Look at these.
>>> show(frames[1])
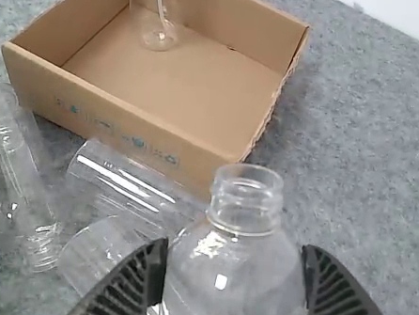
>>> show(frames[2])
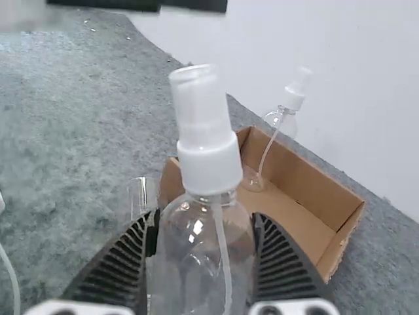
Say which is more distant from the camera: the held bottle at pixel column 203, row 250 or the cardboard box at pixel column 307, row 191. Looks like the cardboard box.
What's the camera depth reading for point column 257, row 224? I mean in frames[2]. It's about 4.7 inches away.
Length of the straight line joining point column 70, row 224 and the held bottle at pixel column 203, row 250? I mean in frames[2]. Straight line: 6.5 inches.
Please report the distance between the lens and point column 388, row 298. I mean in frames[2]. Maybe 10.9 inches.
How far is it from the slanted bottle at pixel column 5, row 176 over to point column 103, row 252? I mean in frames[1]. Somewhere around 3.1 inches.
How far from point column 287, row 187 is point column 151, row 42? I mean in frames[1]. I'd say 6.8 inches.
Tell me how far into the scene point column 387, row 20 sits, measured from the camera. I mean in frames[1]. Roughly 17.8 inches.
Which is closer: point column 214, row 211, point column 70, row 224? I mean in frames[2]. I'd say point column 214, row 211.
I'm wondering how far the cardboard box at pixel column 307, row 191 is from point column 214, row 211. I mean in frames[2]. Roughly 10.8 inches in a straight line.
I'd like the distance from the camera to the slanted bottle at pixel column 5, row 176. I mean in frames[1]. About 10.9 inches.
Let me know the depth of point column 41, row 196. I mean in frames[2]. Point column 41, row 196 sits about 9.8 inches away.
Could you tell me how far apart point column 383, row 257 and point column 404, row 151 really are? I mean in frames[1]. Approximately 4.1 inches.
